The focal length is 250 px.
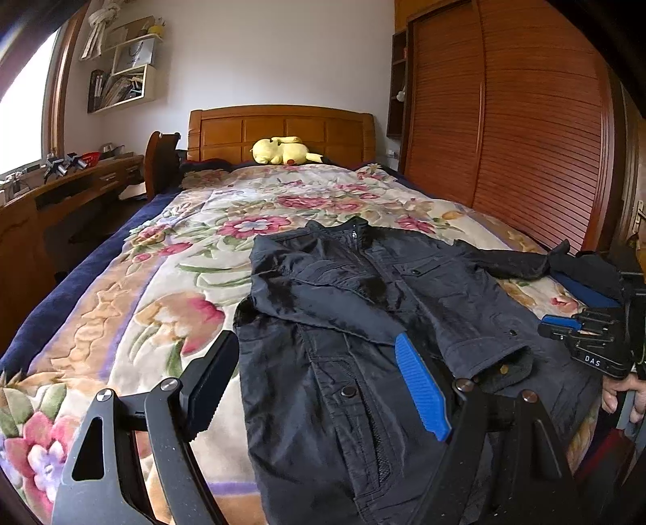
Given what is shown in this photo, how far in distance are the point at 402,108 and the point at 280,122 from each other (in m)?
0.962

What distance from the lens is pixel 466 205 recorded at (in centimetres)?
108.1

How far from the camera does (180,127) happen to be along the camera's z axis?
56.48 inches

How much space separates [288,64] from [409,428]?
2.126 meters

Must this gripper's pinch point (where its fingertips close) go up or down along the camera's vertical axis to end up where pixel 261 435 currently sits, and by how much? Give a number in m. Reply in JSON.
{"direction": "down", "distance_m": 0.108}

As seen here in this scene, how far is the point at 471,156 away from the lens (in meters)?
0.985

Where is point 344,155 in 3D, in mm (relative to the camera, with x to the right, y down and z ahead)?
(206, -895, 1744)

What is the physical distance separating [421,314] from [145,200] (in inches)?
56.71

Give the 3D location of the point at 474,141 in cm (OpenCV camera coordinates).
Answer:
(79.1, -65.9, 93.9)

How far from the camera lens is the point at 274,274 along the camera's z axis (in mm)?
414

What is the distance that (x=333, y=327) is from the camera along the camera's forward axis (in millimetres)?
324

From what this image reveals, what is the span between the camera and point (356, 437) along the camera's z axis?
0.183 m

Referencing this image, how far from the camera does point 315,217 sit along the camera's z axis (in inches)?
30.44

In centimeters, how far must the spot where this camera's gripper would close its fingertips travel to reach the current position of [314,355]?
16.5

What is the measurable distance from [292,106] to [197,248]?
5.018 ft

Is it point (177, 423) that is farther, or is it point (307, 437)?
point (307, 437)

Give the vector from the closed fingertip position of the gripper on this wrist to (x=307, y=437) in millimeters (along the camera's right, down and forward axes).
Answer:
(-8, 110, 54)

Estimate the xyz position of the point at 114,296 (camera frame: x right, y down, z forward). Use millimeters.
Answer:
(-381, 44, 354)

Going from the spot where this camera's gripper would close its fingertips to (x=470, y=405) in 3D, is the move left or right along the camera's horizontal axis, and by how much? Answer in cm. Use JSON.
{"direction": "right", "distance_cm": 5.0}

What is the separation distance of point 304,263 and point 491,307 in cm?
35.0

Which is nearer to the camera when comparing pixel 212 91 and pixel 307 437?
pixel 307 437

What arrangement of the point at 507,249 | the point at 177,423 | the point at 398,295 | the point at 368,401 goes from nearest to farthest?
1. the point at 177,423
2. the point at 368,401
3. the point at 398,295
4. the point at 507,249

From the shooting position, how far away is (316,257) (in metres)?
0.501

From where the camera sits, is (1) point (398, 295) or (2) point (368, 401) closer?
(2) point (368, 401)

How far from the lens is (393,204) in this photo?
0.936m

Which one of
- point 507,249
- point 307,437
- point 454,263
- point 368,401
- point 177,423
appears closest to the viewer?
point 177,423

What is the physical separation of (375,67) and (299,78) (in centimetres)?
66.1
